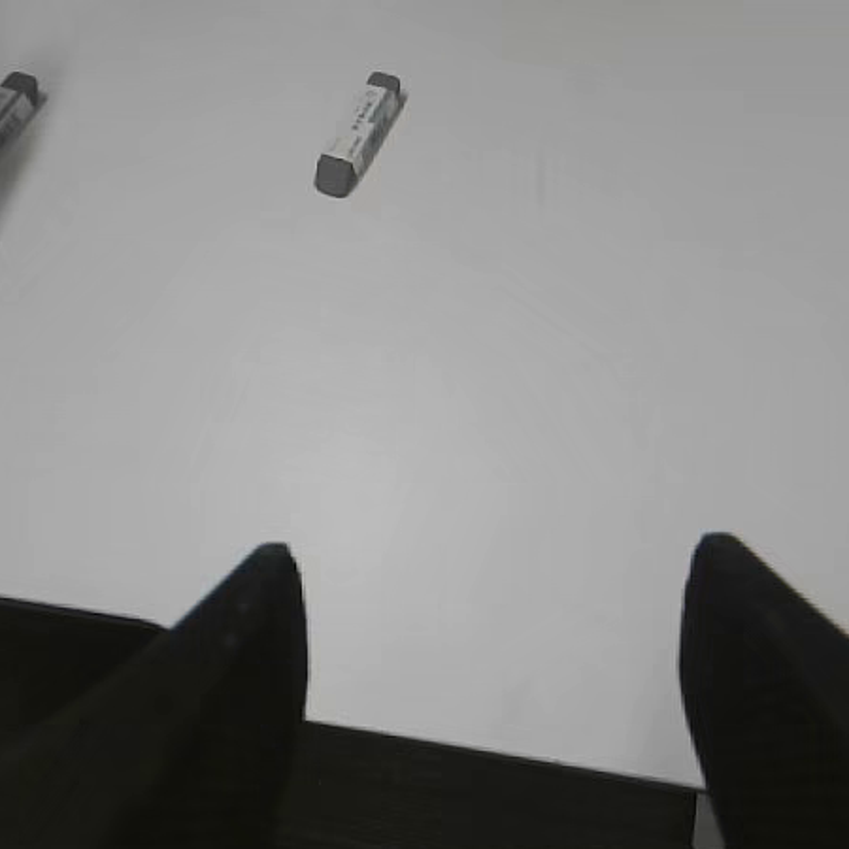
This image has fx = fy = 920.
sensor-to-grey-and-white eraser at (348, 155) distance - 0.40 metres
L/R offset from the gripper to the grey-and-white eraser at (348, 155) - Left by 0.06 metres
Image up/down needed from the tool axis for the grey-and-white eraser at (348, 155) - Up
